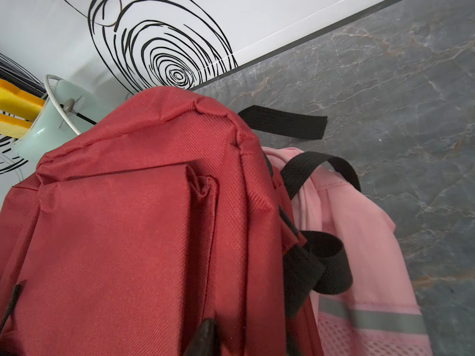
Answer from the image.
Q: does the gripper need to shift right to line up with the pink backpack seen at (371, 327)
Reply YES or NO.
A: YES
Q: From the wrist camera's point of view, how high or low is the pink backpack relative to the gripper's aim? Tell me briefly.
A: Looks like 4.3 cm down.
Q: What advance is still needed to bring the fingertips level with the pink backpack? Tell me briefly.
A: 1.7 cm or so.
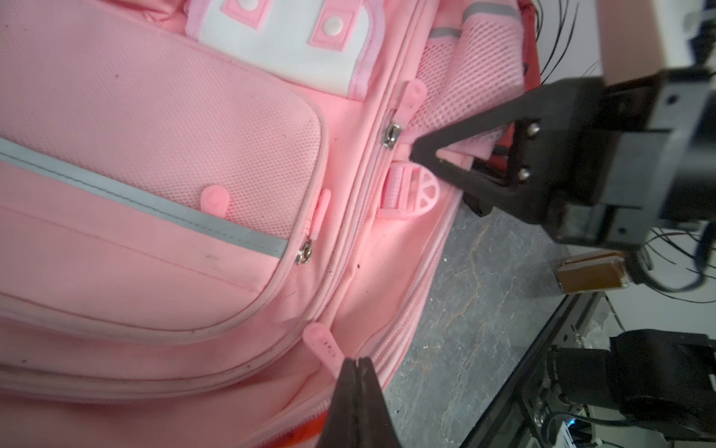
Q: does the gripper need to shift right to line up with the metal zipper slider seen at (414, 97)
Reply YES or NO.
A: YES
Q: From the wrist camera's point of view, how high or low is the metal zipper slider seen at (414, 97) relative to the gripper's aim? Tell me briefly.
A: Looks like 8.5 cm up.
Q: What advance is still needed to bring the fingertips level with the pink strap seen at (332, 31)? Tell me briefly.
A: 13.2 cm or so.
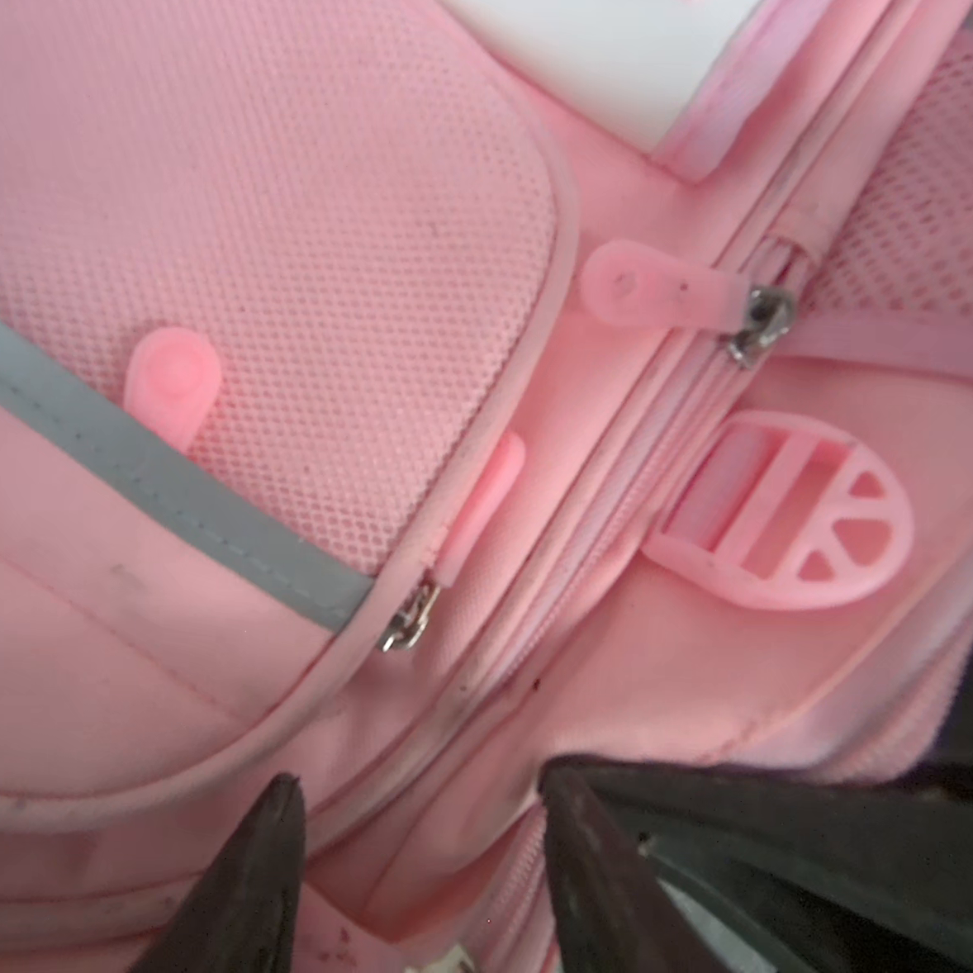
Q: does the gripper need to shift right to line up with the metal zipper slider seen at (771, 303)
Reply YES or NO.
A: YES
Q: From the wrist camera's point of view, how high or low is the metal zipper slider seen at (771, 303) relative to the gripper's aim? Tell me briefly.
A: Looks like 7.0 cm up.
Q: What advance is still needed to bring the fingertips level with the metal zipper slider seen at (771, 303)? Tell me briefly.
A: 4.0 cm or so.
